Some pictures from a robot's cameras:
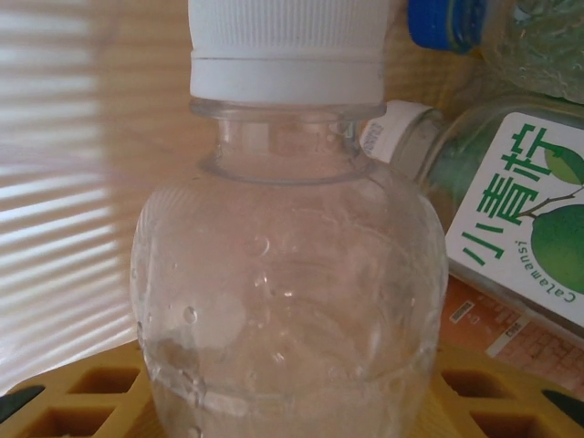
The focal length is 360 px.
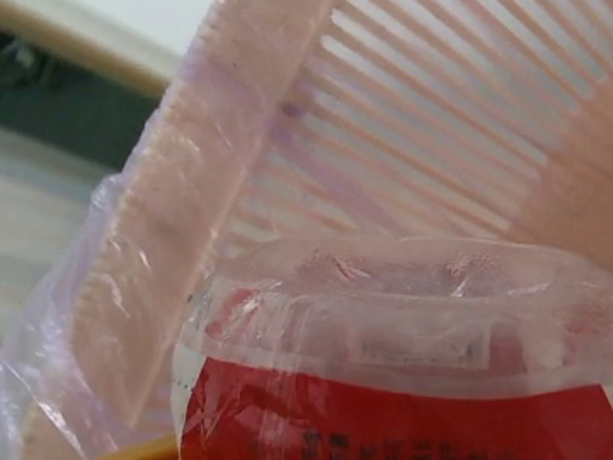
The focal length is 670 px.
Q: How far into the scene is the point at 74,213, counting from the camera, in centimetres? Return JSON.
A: {"result_cm": 94.0}
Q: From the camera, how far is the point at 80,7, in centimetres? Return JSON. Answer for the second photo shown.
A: {"result_cm": 63.1}
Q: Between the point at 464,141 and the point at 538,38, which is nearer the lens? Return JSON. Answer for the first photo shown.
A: {"result": "point at 538,38"}
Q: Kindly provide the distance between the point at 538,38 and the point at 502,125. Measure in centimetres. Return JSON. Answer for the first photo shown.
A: {"result_cm": 2.5}
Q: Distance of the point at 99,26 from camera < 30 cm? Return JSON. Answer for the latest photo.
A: {"result": false}
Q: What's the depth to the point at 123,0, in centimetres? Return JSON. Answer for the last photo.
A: {"result_cm": 59.6}
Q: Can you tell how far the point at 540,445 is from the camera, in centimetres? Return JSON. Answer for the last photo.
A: {"result_cm": 5.7}
